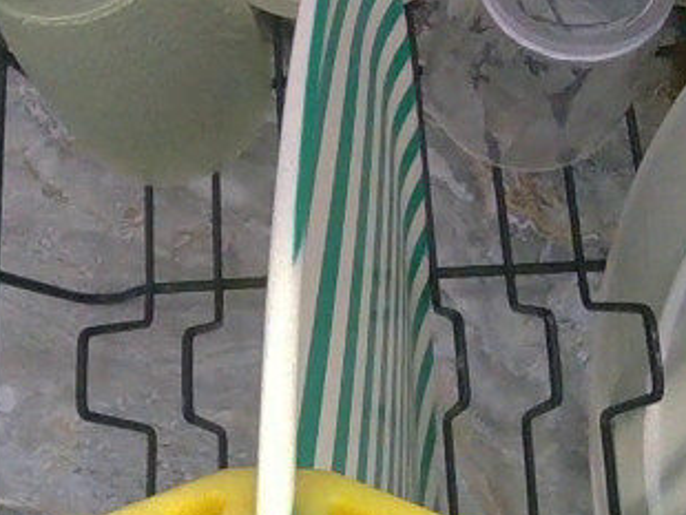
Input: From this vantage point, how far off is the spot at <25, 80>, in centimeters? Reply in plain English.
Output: It's roughly 35.2 cm from the lens.
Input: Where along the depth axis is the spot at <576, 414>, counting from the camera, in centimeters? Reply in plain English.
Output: Estimated at 32.5 cm.
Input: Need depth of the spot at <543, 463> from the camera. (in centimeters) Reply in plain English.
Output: Estimated at 32.2 cm.
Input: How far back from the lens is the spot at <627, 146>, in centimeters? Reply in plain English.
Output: Roughly 34.6 cm.
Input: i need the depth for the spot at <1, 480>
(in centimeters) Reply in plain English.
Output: 31.9 cm or so.
